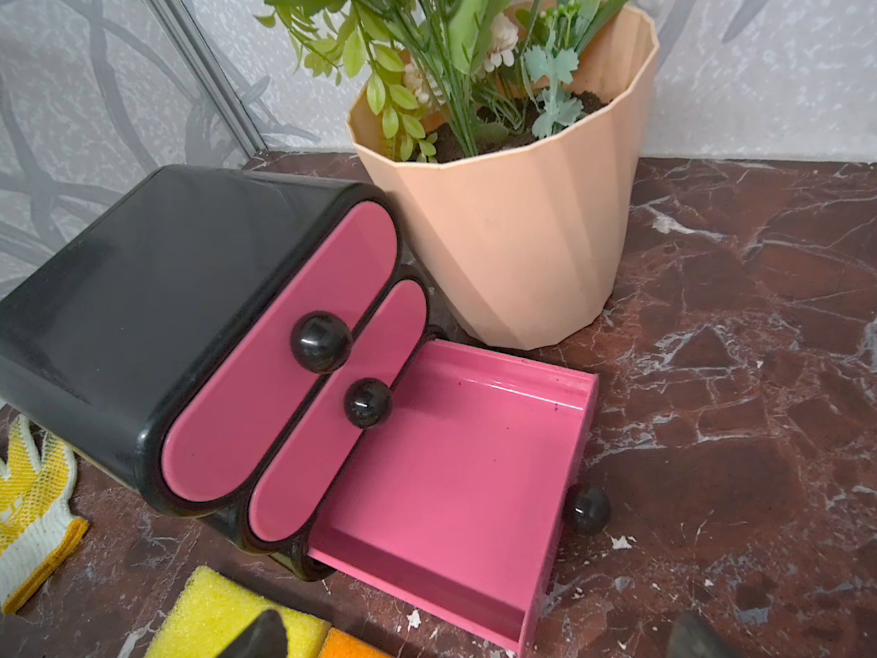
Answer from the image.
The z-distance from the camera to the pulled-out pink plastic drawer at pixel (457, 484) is 323 mm.
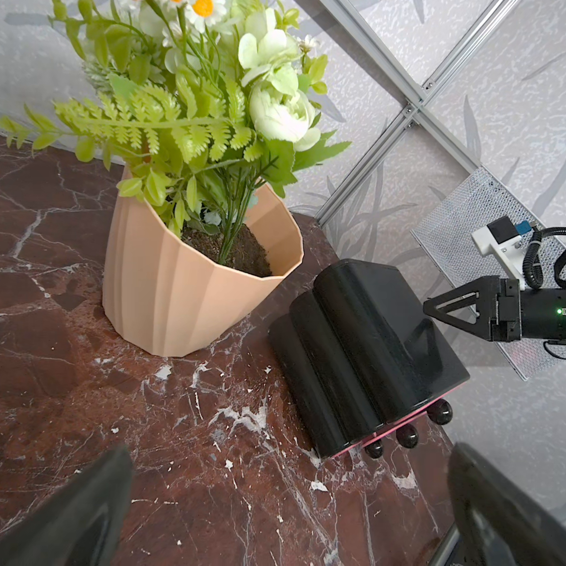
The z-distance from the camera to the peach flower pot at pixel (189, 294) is 287 mm.
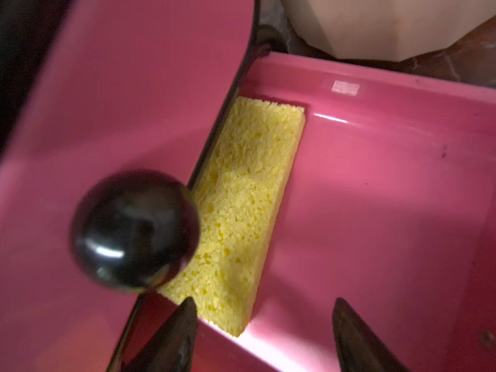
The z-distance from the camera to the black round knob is 47 mm.
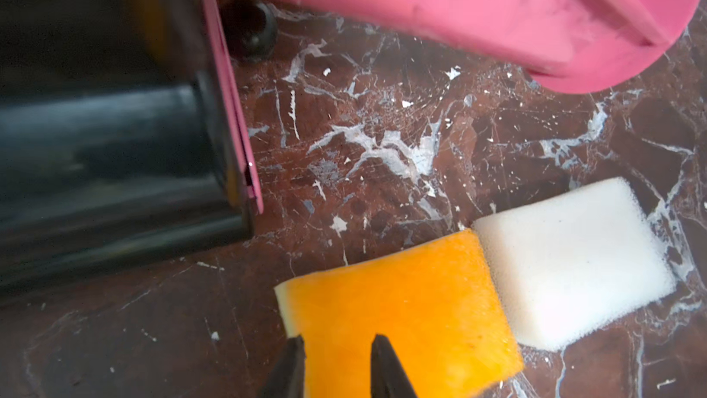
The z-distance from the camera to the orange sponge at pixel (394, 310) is 140 mm.
